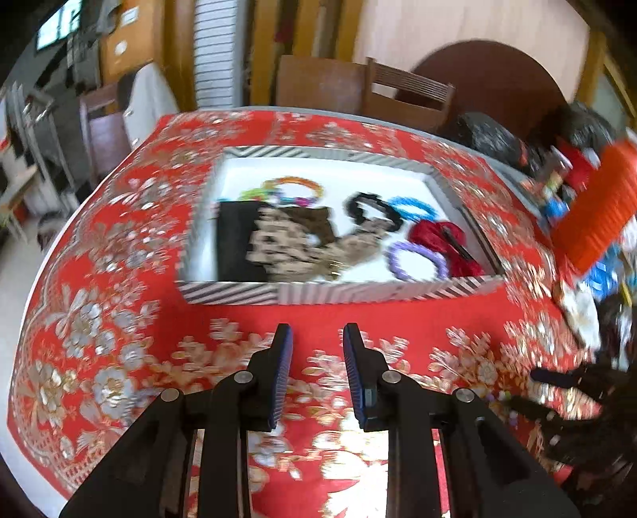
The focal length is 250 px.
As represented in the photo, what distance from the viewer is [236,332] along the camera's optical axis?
0.609ft

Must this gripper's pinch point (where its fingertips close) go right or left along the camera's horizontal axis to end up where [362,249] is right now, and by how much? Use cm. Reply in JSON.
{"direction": "right", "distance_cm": 4.2}

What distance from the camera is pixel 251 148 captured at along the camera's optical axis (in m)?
0.303

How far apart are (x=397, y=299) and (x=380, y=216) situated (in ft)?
0.396

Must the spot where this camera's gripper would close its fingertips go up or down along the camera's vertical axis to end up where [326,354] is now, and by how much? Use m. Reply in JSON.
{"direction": "down", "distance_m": 0.034}

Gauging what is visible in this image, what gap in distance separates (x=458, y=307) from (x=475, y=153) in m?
0.609

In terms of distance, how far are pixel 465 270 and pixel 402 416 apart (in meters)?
0.229

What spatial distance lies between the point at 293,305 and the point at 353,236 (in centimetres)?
8.4

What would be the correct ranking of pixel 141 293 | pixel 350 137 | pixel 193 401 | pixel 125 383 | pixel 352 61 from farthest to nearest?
pixel 352 61 → pixel 350 137 → pixel 141 293 → pixel 125 383 → pixel 193 401

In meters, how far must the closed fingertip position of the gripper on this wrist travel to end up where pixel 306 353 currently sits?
0.063

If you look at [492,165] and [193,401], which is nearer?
[193,401]

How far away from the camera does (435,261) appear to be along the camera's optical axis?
0.257 m

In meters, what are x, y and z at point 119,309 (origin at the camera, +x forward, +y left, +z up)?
(0.175, 0.191, -0.040)

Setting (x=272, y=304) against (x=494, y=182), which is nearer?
(x=272, y=304)

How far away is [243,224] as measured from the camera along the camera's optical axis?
0.208m

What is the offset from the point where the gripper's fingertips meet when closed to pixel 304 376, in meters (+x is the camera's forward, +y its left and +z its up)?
(0.041, 0.011, -0.047)

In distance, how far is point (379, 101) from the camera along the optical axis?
0.774 meters

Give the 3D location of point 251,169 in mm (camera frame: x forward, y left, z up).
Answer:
(320, 96, 139)

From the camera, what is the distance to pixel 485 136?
2.141ft

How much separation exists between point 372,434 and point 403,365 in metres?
0.064

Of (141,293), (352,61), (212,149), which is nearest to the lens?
(141,293)

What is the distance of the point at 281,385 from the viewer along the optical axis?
0.084m

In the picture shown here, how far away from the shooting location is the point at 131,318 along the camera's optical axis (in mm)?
173

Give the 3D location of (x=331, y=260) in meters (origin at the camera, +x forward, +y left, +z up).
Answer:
(0.220, -0.011, 0.006)

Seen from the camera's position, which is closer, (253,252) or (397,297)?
(253,252)

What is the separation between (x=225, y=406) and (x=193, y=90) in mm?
1272

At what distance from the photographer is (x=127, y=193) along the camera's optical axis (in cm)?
27.6
